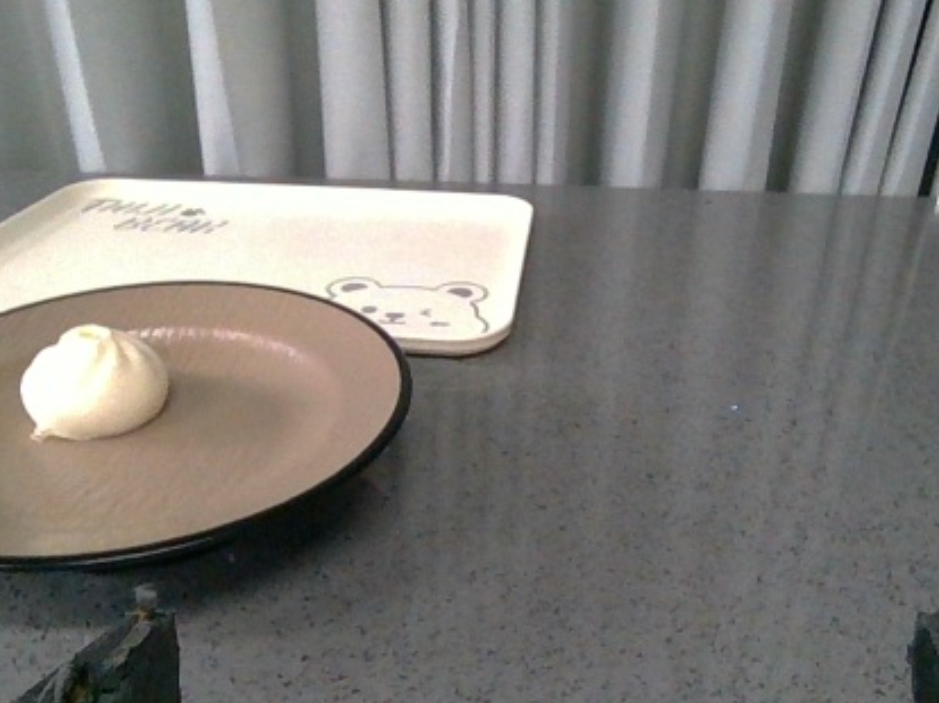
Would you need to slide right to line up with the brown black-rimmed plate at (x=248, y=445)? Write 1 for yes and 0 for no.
0
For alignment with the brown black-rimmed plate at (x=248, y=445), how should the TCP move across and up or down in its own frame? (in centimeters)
Shift 9.3cm to the left and 12.2cm down.
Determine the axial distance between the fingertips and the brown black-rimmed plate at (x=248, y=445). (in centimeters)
That'd be 24.5cm.
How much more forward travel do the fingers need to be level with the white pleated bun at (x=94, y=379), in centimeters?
I'd say 25.0cm.
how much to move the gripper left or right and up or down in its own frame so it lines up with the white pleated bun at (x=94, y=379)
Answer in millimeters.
It's 154mm to the left and 94mm down in the gripper's frame.
